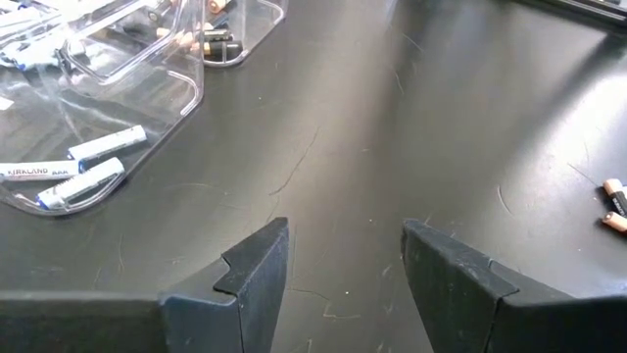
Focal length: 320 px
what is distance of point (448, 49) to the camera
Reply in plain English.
The depth is 389 millimeters.

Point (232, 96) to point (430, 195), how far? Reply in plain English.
It's about 181 millimeters.

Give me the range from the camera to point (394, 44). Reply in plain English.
That's 374 millimeters.

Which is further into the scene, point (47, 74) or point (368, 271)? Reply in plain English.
Looks like point (47, 74).

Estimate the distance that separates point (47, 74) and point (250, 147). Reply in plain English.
Around 173 millimeters.

